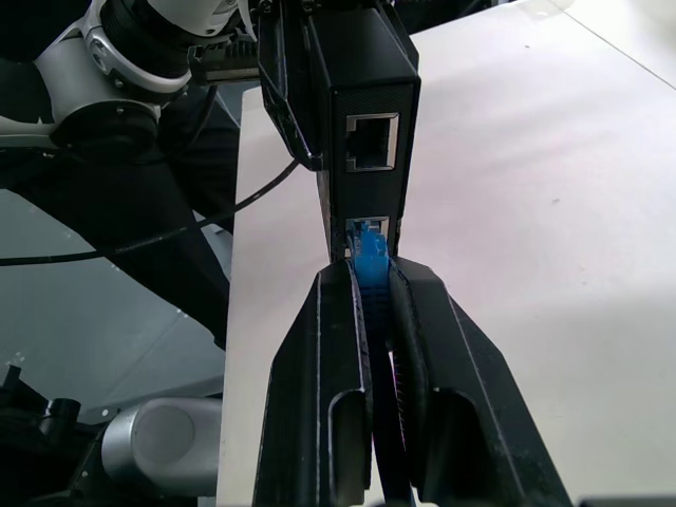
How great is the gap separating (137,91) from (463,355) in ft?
0.783

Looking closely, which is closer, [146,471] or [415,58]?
[415,58]

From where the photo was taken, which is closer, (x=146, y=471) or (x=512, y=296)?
(x=512, y=296)

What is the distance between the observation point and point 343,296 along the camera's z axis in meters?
0.074

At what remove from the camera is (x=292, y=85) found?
100 millimetres

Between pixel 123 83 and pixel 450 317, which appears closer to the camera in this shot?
pixel 450 317

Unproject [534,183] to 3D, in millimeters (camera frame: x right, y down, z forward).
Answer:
(148, -51, 304)

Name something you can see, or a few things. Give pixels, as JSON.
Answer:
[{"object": "blue Ethernet cable", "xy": [370, 257]}]

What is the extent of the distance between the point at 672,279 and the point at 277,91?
0.240m

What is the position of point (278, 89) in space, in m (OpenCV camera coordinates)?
(-0.013, -0.040, 0.100)

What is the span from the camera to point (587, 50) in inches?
15.54

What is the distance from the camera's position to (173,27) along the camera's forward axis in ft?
0.675

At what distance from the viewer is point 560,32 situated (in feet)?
1.414

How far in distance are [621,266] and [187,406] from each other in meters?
0.369

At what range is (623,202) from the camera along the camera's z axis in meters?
0.267

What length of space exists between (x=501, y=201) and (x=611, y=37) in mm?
241

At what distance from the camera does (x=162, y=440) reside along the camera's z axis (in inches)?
14.53

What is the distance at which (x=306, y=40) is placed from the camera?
10.2 cm
